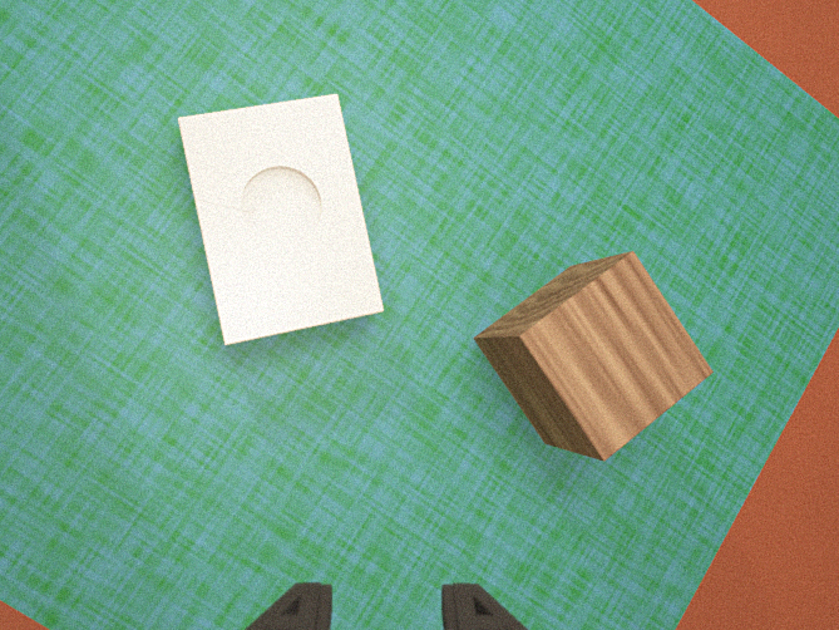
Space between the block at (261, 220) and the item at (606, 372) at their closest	4.3 centimetres
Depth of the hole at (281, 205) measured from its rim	0.5 centimetres
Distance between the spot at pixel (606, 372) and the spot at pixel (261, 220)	13.6 centimetres
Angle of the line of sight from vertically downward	14°
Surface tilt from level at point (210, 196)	0°
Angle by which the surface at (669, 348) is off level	0°
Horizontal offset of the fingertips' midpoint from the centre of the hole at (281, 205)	9.8 centimetres
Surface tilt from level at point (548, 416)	90°
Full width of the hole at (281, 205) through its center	3.0 centimetres
